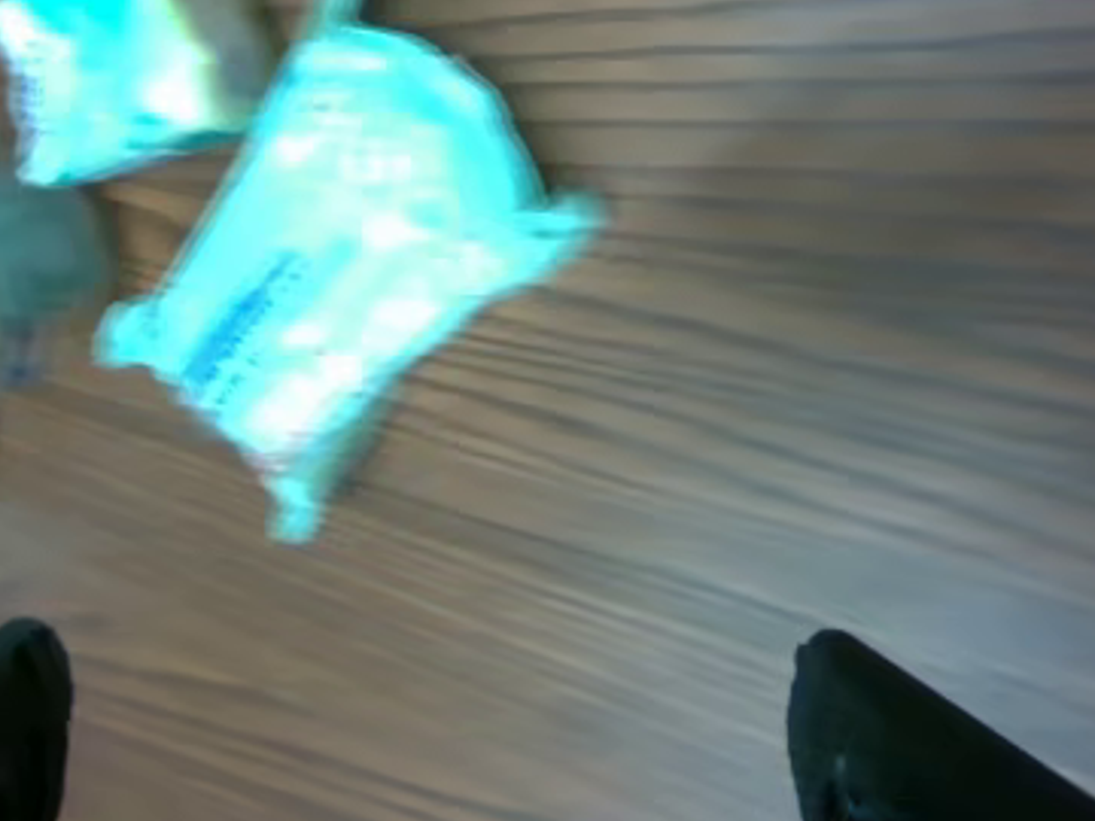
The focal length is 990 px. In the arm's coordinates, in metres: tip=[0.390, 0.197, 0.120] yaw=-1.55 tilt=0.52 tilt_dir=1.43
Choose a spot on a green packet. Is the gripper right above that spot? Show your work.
Green packet: pixel (381, 223)
Where the gripper would land: (762, 303)
Error right in the picture ~ -0.077 m
Error up in the picture ~ 0.012 m
Picture right, in the arm's axes = (cos(yaw), sin(yaw)) = (cos(-1.55), sin(-1.55)) = (0.021, -1.000)
Picture up, in the arm's axes = (-sin(yaw), cos(yaw)) = (1.000, 0.021)
Move = error right * picture right + error up * picture up = -0.077 * (0.021, -1.000) + 0.012 * (1.000, 0.021) = (0.010, 0.077) m
Goal = tip + move = (0.390, 0.197) + (0.010, 0.077) = (0.400, 0.274) m
Length of the move = sqrt(0.010**2 + 0.077**2) = 0.078 m
Lined up (within 0.02 m)? 0.078 >= 0.02, so no
